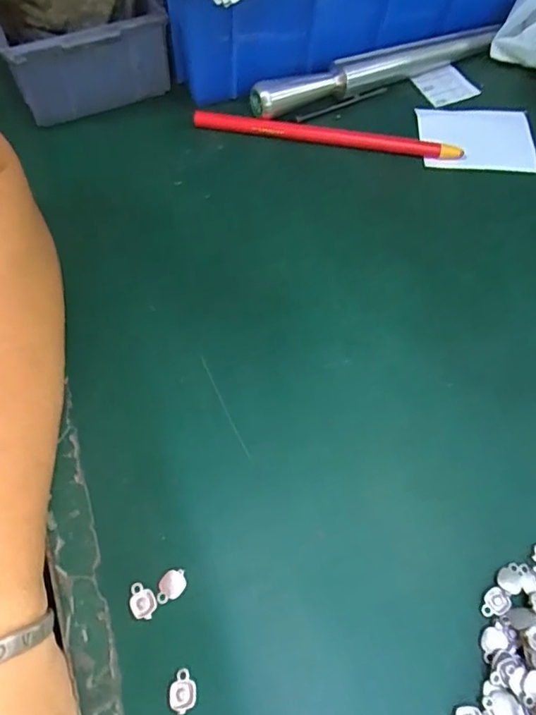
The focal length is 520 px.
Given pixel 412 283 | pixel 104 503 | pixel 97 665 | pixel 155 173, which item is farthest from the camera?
pixel 155 173

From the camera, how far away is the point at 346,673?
20.4cm

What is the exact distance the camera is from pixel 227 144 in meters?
0.33

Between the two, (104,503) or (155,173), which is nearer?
(104,503)

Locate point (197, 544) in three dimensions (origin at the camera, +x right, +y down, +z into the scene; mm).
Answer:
(-30, 80, 223)

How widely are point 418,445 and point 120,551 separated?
0.468 feet

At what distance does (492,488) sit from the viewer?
0.790 ft

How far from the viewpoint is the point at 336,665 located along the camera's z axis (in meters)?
0.21

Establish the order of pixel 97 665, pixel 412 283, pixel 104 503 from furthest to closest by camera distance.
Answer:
1. pixel 412 283
2. pixel 104 503
3. pixel 97 665

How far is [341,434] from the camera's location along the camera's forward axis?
0.25 metres

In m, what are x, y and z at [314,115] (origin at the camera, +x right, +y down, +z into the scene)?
(0.030, -0.160, 0.345)

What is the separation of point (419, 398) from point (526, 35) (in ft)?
0.89

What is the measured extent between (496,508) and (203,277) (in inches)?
7.25

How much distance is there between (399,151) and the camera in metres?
0.33

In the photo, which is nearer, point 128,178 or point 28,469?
point 28,469

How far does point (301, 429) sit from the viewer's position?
250 millimetres

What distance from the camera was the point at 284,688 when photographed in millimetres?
201

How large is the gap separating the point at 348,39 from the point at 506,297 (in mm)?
199

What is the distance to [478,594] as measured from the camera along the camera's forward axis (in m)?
0.22

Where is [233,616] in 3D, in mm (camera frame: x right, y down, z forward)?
(-14, 105, 212)

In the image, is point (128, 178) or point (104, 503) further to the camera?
point (128, 178)

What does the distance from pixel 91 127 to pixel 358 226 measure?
0.617 feet

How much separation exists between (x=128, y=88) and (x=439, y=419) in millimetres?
279
